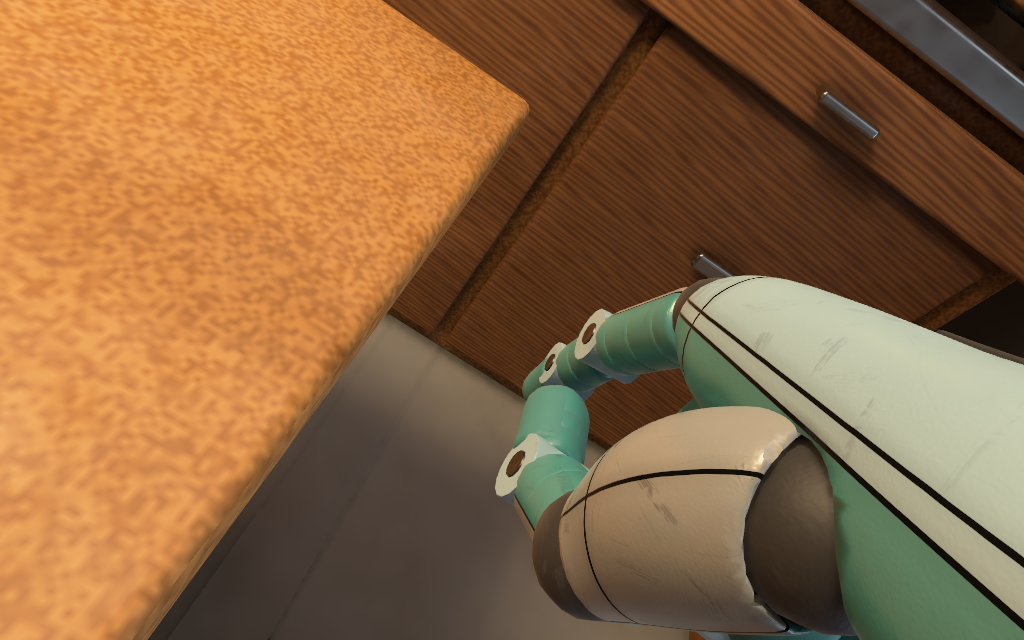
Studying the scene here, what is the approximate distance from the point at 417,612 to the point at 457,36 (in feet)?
3.860

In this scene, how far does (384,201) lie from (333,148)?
0.056 meters

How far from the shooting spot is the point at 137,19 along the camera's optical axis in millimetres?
417

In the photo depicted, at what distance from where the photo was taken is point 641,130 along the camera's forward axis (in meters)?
1.164

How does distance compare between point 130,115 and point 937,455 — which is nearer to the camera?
point 937,455

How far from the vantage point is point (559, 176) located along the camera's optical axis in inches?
51.32

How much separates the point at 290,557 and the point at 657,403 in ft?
3.129

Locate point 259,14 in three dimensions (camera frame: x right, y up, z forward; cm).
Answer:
(-20.8, 25.1, 49.3)

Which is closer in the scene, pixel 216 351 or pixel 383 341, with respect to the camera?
pixel 216 351

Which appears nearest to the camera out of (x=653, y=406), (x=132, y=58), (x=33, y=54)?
(x=33, y=54)

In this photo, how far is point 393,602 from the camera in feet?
4.133

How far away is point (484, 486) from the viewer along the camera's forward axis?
5.044 feet

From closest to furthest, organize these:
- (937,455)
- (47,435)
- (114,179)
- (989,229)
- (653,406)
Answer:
(937,455) < (47,435) < (114,179) < (989,229) < (653,406)

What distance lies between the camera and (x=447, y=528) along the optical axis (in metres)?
1.419

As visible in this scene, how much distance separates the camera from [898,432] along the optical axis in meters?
0.070

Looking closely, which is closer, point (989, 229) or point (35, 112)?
point (35, 112)

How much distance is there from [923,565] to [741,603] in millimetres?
29

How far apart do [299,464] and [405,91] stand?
103.3 centimetres

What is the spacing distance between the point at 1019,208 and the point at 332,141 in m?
1.166

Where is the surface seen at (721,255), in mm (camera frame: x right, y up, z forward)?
(447, 138, 1278)

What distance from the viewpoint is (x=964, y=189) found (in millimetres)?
1036

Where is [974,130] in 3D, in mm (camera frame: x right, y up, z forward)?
(796, 326, 1030)

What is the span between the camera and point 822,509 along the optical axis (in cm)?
7.6
